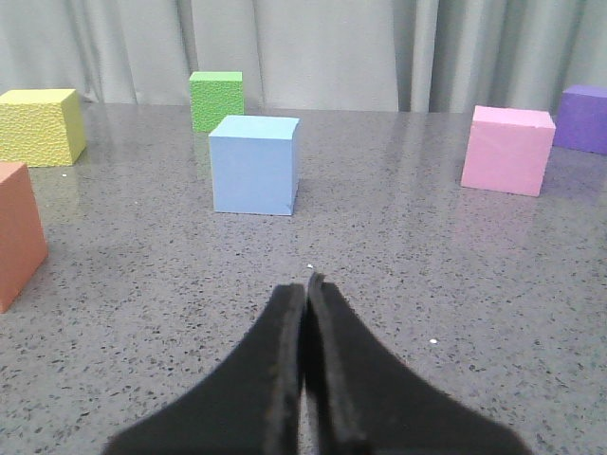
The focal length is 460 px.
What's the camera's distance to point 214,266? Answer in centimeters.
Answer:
The depth is 28.7cm.
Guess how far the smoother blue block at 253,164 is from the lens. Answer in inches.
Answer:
Maybe 13.3in.
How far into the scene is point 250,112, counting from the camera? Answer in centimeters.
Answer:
Around 65.5cm.
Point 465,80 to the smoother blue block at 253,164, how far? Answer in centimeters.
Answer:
~45.1cm
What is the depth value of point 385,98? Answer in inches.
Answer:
I'd estimate 26.3in.
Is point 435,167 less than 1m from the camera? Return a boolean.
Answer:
true
